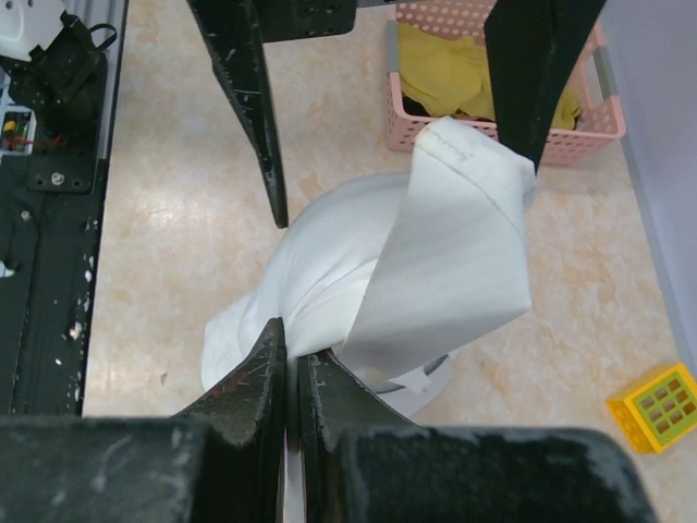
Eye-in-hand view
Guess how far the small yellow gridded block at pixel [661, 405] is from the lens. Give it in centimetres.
approx. 52.6 centimetres
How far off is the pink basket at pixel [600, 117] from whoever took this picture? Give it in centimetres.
approx. 60.4 centimetres
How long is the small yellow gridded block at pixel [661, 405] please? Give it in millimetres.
approx. 102 millimetres
